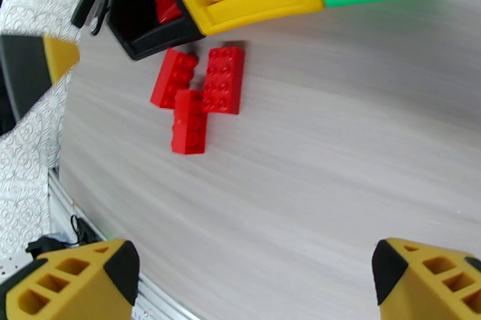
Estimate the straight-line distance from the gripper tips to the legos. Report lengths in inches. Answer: ~7.6 in.
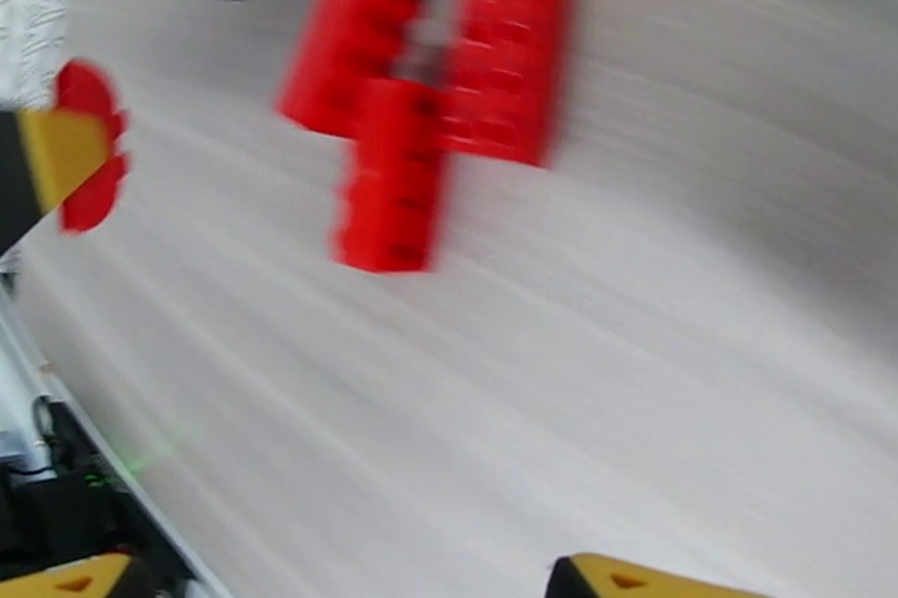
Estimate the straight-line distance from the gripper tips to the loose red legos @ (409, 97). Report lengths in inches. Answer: ~5.9 in.
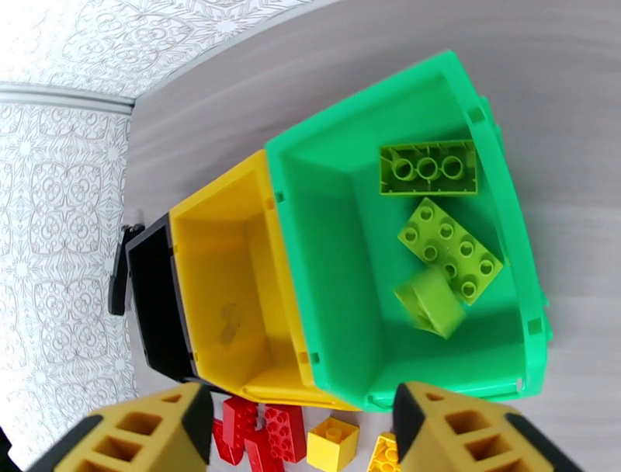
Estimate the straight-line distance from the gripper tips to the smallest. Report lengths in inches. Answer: ~3.7 in.
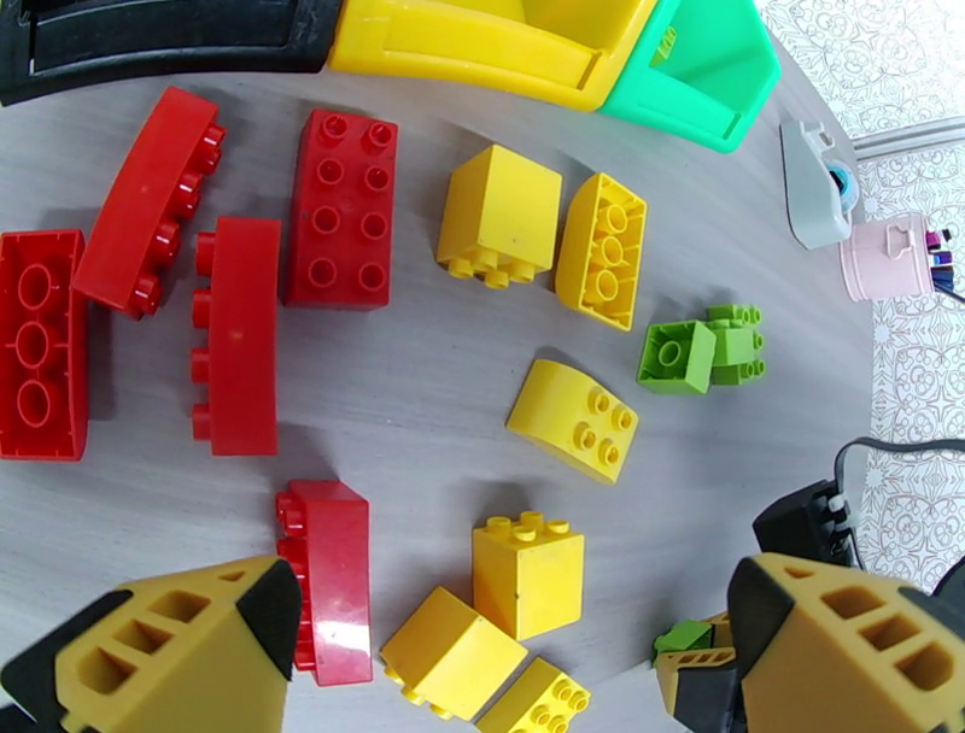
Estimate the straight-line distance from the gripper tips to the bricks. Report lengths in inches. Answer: ~4.9 in.
